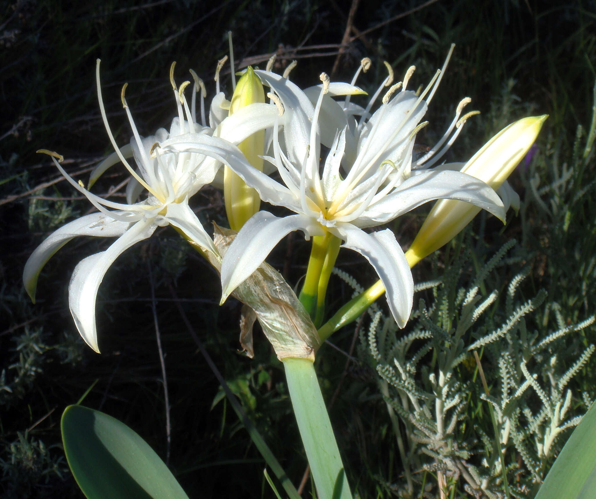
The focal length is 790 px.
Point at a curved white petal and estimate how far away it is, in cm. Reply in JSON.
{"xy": [430, 192], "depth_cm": 21.2}
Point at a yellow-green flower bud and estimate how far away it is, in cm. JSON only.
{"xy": [251, 149], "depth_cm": 23.3}
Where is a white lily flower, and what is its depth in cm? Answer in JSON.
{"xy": [146, 213], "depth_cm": 22.4}
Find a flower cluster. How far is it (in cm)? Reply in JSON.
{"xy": [295, 184], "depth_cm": 22.9}
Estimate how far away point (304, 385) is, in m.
0.215
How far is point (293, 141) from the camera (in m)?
0.239
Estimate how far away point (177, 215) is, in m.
0.222
